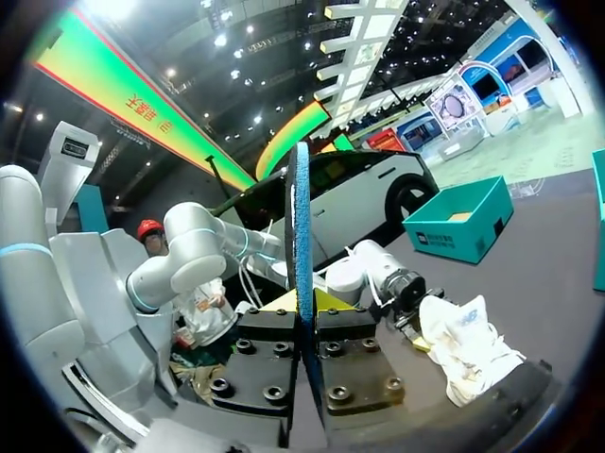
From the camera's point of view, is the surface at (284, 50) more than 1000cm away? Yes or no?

No.

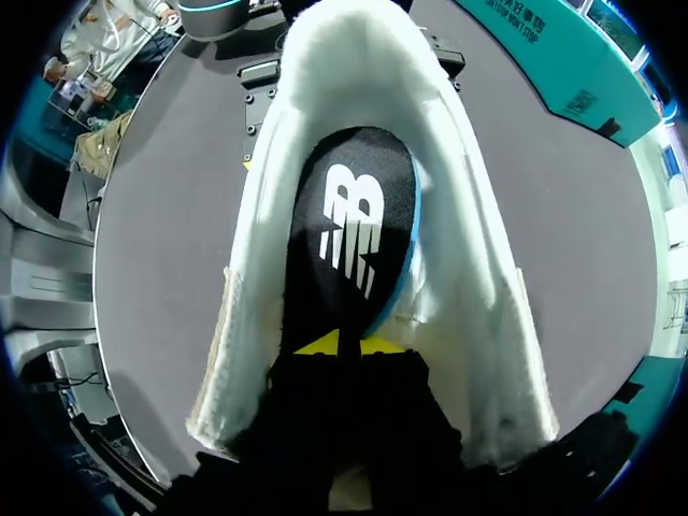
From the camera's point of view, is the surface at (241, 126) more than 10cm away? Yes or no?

Yes.

